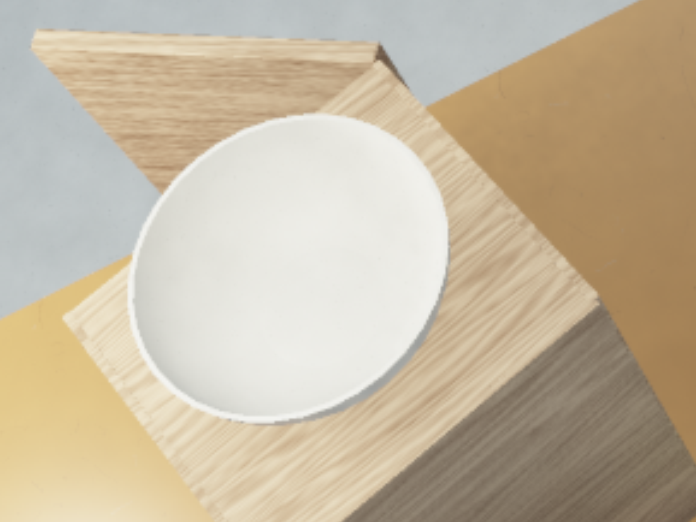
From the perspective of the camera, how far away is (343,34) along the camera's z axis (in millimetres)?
2788

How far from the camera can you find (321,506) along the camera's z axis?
1.205m

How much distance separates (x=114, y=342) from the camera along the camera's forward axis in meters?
1.291

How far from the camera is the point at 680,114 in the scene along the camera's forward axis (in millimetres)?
1604

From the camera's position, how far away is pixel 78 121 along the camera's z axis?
112.69 inches

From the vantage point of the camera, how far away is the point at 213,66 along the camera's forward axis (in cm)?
136.7

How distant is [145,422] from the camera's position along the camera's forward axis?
49.67 inches
